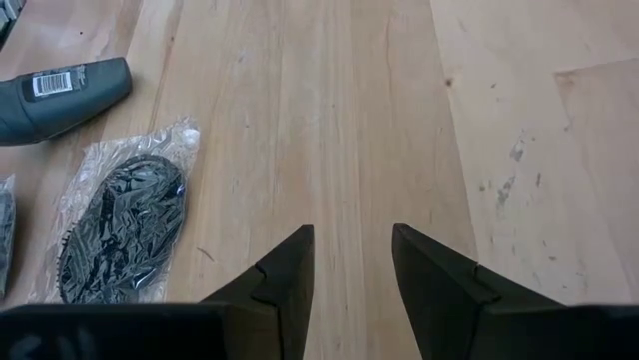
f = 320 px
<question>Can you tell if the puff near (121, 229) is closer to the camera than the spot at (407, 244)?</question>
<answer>No</answer>
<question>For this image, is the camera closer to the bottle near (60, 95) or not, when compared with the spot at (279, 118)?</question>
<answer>No</answer>
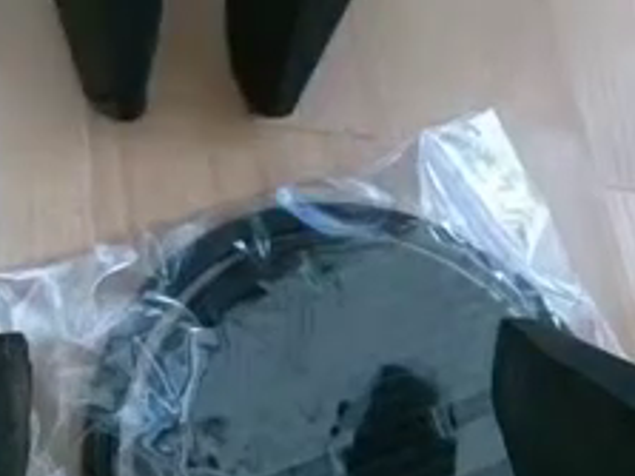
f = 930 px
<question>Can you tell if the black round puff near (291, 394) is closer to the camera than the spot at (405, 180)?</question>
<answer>Yes</answer>
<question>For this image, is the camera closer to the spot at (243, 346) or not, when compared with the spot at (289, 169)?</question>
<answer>Yes</answer>
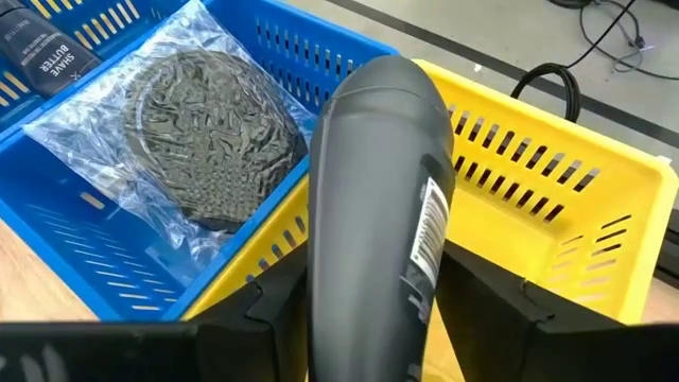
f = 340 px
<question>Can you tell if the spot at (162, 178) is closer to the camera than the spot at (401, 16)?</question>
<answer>Yes</answer>
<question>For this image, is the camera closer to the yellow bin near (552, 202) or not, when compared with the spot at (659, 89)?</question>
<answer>Yes</answer>
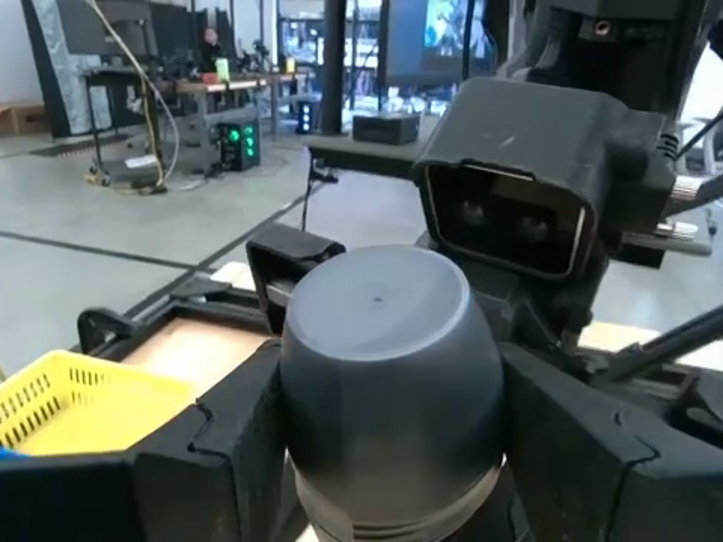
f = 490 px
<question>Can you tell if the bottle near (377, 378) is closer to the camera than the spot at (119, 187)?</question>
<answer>Yes</answer>
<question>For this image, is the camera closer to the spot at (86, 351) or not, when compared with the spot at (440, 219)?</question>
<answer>No</answer>
